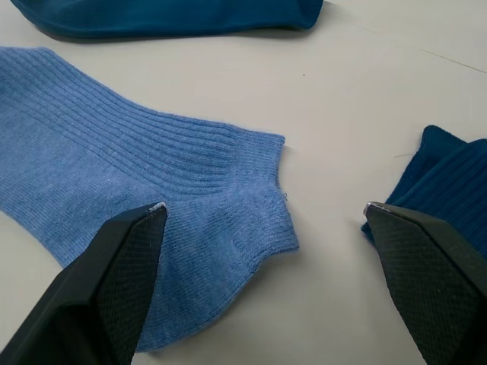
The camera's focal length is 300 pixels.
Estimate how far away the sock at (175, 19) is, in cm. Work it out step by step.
Actual span ~ 19.3 cm
Opposite edges: (27, 19), (316, 19)
Apparent span = 316 - 27 = 289 px
Depth = focal length * actual span / apparent span = 300 * 19.3 / 289 = 20.0 cm
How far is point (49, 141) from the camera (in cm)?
13.7
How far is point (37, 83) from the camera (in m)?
0.15
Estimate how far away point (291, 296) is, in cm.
10.2
